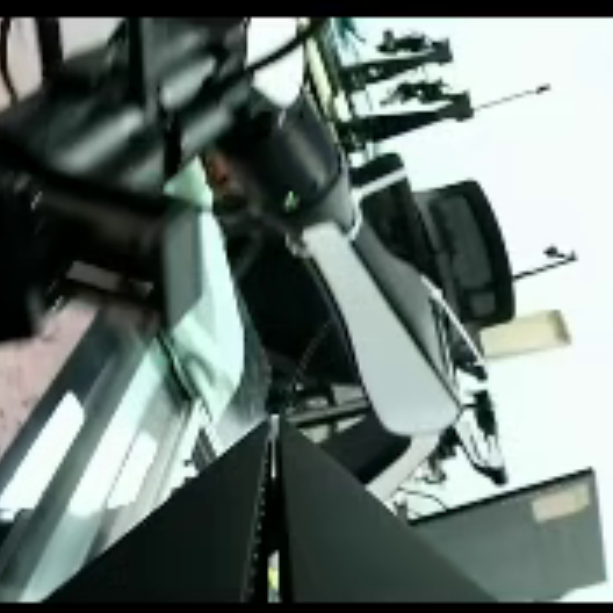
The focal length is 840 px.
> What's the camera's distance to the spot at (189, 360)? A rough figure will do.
Estimated at 0.94 m.
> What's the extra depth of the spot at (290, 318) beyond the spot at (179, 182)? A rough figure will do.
Something like 0.98 m.
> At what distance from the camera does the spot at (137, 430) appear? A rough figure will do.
About 0.80 m.
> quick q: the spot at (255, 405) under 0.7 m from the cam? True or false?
false
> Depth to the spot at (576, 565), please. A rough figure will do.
It's about 1.80 m away.
